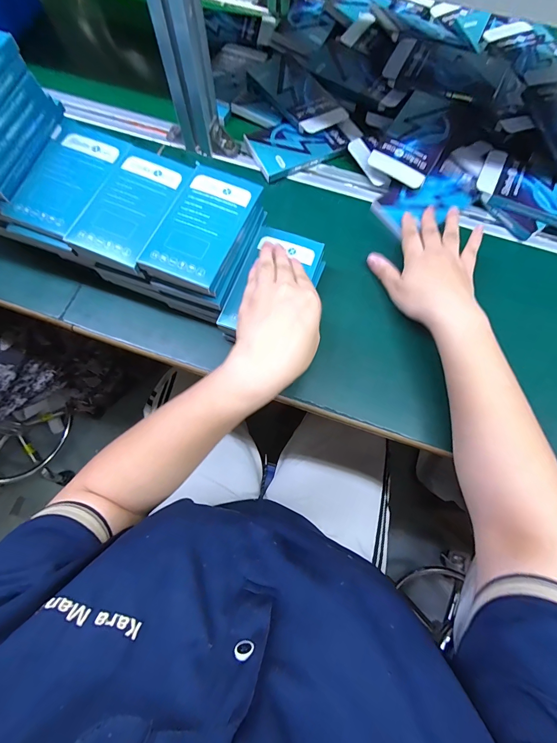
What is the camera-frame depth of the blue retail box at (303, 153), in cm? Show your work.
Edge pixels: (254, 161), (339, 127)
Physical span across the line of sight ≈ 12.6 cm
Span in the image = √((339 - 254)² + (161 - 127)²) = 92 px
Focal length ≈ 330 px
Distance from the camera = focal length × physical span / span in the image = 330 × 12.6 / 92 = 45.2 cm
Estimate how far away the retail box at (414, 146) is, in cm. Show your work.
Edge pixels: (444, 98), (389, 178)
Physical span across the line of sight ≈ 12.8 cm
Span in the image = √((444 - 389)² + (178 - 98)²) = 97 px
Distance from the camera = focal length × physical span / span in the image = 330 × 12.8 / 97 = 43.5 cm
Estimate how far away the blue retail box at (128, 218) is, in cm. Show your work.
Edge pixels: (155, 154), (97, 264)
Physical span across the line of sight ≈ 12.7 cm
Span in the image = √((155 - 97)² + (264 - 154)²) = 124 px
Distance from the camera = focal length × physical span / span in the image = 330 × 12.7 / 124 = 33.8 cm
